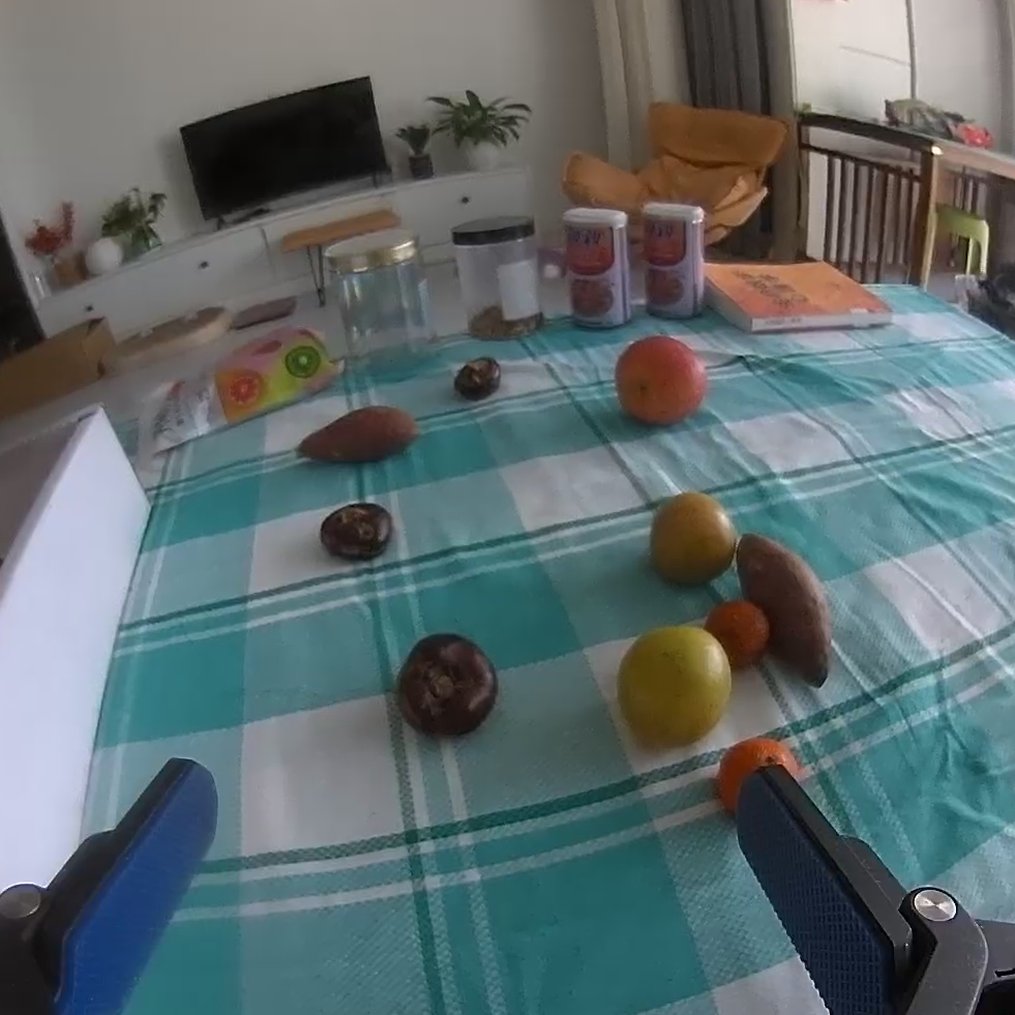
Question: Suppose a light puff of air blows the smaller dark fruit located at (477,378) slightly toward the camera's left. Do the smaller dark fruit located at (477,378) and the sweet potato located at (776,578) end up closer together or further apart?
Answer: further apart

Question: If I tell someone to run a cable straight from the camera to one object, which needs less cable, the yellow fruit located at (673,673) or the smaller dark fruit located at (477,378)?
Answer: the yellow fruit

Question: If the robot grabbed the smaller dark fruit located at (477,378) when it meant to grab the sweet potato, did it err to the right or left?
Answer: left

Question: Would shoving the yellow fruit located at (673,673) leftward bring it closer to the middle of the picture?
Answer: yes

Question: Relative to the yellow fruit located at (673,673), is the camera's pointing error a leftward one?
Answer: yes

